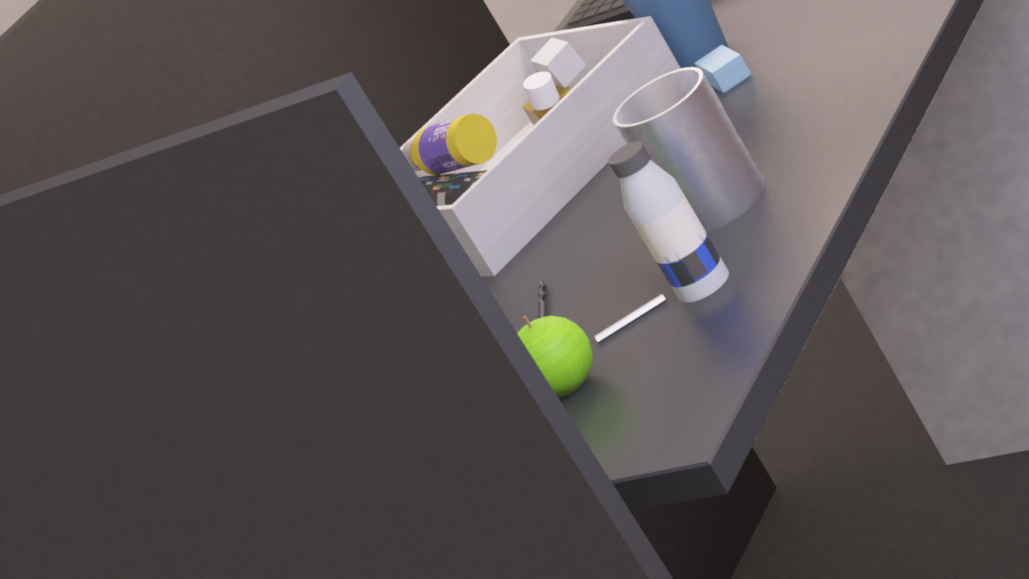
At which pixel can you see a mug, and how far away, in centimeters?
[693,144], 196.7 centimeters

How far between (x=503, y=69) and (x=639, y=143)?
1.864ft

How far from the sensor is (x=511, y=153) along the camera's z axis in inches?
85.73

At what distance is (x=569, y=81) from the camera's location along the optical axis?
2333 millimetres

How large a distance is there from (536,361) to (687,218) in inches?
6.42

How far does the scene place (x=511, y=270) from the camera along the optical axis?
215.2 cm

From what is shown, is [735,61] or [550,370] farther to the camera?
[735,61]

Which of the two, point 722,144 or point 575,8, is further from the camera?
point 575,8

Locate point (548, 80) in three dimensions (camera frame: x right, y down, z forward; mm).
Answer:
(32, -197, 2299)

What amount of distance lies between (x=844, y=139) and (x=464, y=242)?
14.11 inches

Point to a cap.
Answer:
[541, 90]

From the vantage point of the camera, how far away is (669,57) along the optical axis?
229.8 cm

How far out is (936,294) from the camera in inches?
118.43

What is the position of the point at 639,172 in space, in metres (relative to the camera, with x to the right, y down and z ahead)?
(0.095, -0.090, 1.867)

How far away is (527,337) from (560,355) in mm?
31

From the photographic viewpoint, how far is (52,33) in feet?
8.074

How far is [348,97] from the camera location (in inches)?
56.85

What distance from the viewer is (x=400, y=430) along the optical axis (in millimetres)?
1593

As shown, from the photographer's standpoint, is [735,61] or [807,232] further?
[735,61]
